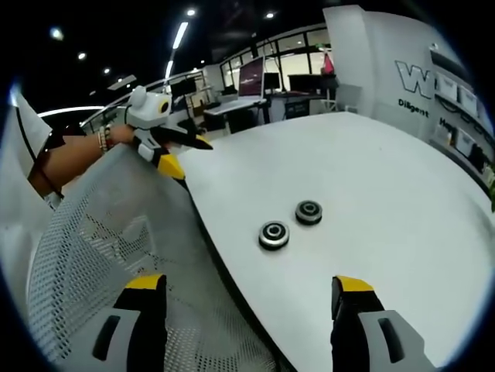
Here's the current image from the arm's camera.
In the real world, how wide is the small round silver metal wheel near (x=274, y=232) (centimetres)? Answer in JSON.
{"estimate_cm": 4.0}

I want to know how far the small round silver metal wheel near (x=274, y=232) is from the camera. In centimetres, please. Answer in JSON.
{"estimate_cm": 21.6}

